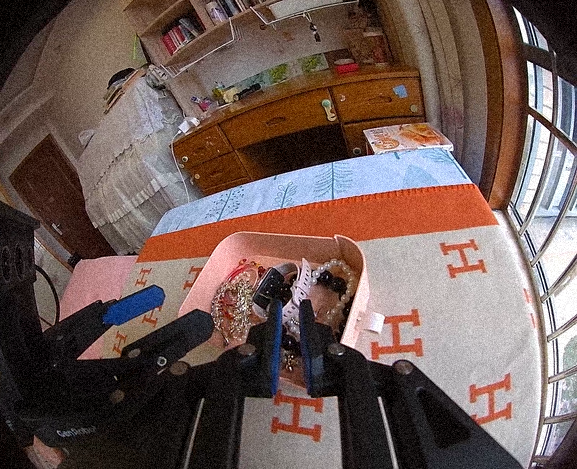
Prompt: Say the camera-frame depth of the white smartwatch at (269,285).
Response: approximately 227 millimeters

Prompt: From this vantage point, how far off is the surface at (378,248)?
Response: approximately 227 millimeters

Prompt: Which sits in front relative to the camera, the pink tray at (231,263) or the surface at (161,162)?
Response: the pink tray at (231,263)

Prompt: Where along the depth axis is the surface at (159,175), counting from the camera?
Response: approximately 1028 millimeters

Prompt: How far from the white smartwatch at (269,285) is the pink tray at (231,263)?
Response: approximately 75 millimeters

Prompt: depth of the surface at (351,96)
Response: approximately 632 millimeters

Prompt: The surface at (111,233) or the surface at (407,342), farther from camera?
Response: the surface at (111,233)

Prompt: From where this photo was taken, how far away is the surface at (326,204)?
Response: approximately 299 millimeters

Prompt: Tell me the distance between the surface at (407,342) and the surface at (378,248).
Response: approximately 107 millimeters

